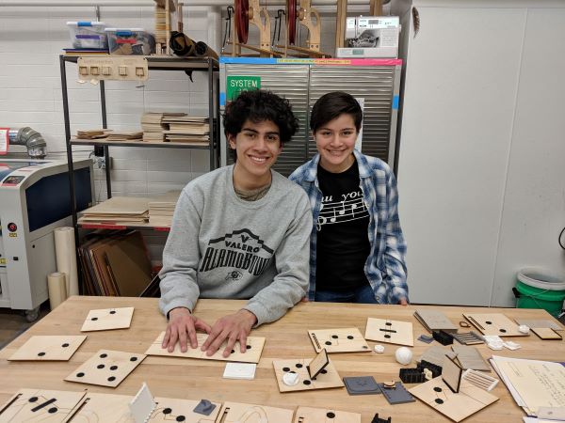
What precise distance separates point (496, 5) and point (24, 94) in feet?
10.6

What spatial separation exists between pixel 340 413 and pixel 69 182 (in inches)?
104

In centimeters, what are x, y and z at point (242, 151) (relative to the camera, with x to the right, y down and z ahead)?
(-13, -20, 139)

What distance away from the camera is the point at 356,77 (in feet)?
8.27

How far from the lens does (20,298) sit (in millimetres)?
2570

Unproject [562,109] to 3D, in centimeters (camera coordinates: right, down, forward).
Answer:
(171, -62, 257)

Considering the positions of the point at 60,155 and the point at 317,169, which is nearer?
the point at 317,169

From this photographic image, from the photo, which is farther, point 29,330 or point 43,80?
point 43,80

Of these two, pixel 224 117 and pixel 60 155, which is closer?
pixel 224 117

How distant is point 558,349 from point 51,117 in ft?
11.0

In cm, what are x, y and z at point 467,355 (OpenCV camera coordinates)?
(45, 35, 103)

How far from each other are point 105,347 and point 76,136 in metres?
2.01

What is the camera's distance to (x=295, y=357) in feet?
3.38

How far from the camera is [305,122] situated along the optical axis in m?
2.60

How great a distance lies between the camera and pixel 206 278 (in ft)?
4.60

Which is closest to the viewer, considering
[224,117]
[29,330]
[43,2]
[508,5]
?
[29,330]

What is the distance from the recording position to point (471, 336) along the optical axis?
1138 mm

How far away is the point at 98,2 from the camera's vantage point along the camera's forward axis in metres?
2.93

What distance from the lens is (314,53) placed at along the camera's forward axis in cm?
254

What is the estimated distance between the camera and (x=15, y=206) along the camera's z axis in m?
2.44

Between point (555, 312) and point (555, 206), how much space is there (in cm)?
68

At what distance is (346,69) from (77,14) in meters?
1.99

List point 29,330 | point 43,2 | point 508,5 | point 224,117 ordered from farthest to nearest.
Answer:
point 43,2 > point 508,5 > point 224,117 > point 29,330
